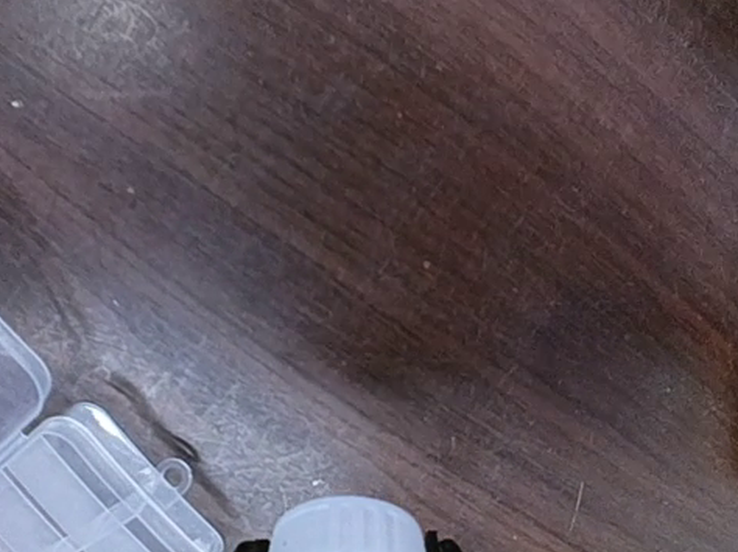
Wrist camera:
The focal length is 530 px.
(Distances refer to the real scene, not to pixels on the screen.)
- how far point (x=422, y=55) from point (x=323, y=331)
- 70 millimetres
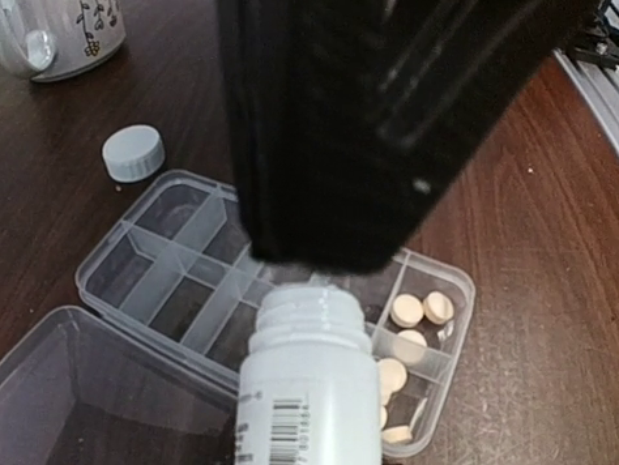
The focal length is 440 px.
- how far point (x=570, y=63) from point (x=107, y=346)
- 372 millimetres
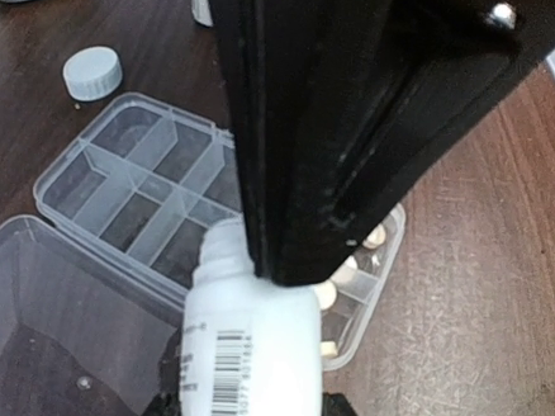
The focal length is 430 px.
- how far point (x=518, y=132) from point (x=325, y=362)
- 159 millimetres
